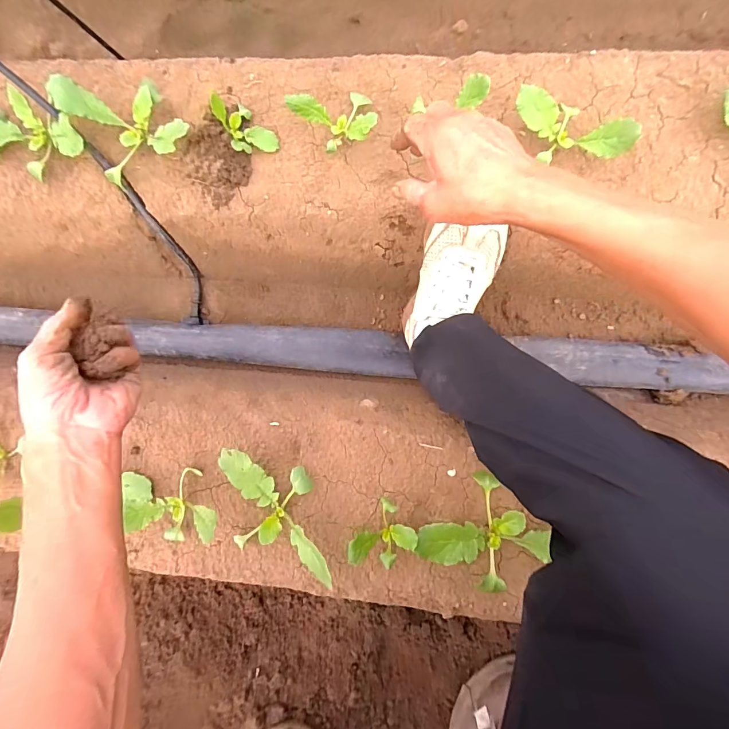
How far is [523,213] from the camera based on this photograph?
0.265 m

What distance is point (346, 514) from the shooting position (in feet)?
1.603

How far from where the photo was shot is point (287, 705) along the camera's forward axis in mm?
589

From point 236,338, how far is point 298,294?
125mm

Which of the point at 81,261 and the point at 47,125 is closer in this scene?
the point at 47,125

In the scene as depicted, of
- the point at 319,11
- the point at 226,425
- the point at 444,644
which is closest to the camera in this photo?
the point at 226,425

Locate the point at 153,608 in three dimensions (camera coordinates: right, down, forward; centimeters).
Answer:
(-35.0, 40.6, 64.0)

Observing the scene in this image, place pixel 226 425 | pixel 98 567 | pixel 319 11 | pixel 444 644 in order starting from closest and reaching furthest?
pixel 98 567
pixel 226 425
pixel 444 644
pixel 319 11

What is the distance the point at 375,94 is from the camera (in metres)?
0.501

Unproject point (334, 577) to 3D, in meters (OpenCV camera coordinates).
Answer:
(-0.038, 0.268, 0.483)

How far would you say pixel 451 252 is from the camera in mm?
472

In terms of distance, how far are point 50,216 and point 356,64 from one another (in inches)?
19.47

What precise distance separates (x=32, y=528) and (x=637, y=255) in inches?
16.85

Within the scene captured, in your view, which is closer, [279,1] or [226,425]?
[226,425]

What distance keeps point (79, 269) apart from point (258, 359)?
37.0 cm

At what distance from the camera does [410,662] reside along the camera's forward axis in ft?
1.947

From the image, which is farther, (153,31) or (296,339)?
(153,31)

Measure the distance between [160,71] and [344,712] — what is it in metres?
0.977

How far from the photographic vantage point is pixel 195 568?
0.502 m

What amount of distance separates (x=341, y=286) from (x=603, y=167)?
381mm

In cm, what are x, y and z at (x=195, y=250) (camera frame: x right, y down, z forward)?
(-26.3, -17.7, 59.7)

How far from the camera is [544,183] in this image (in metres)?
0.257

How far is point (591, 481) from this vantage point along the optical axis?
22.8 cm
